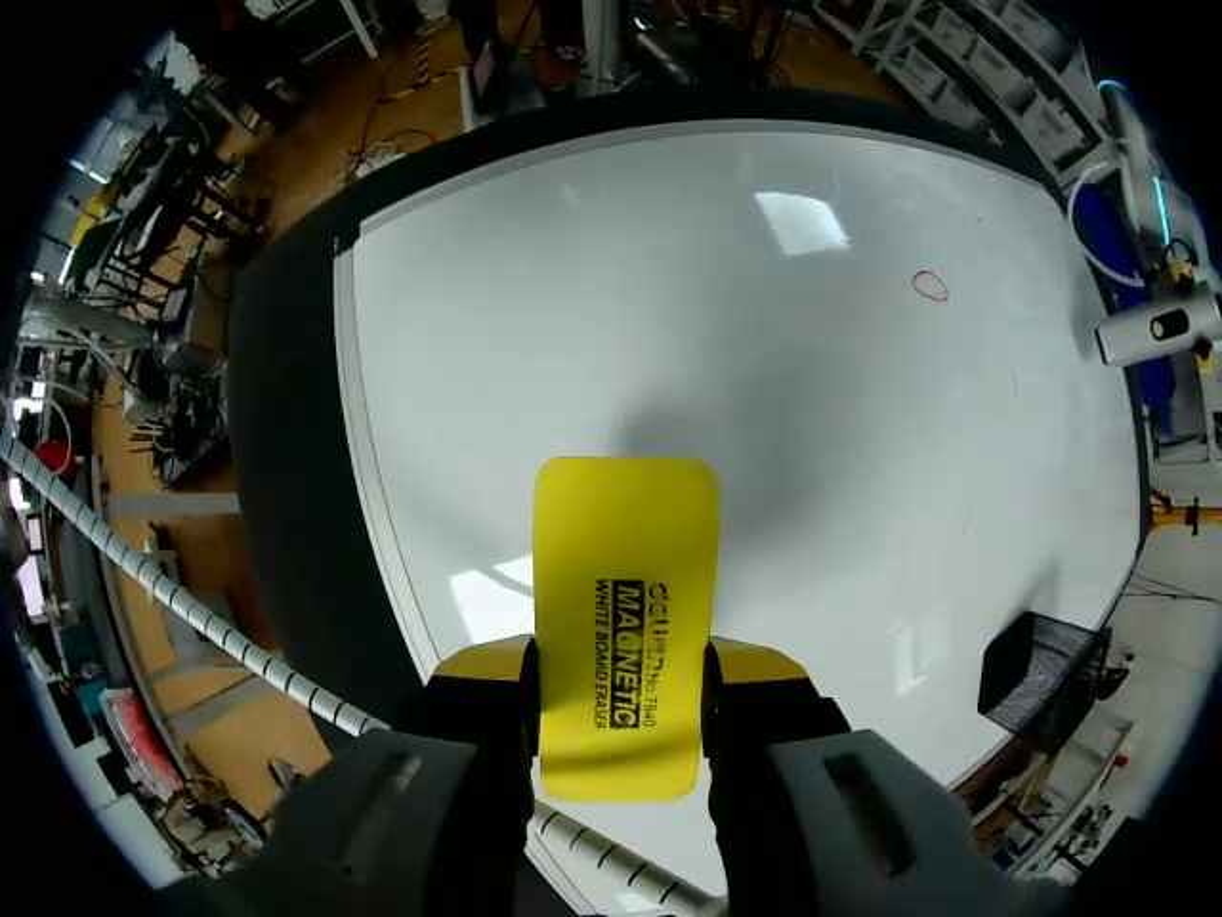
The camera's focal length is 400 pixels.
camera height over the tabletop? 19.1 centimetres
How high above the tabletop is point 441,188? 0.0 centimetres
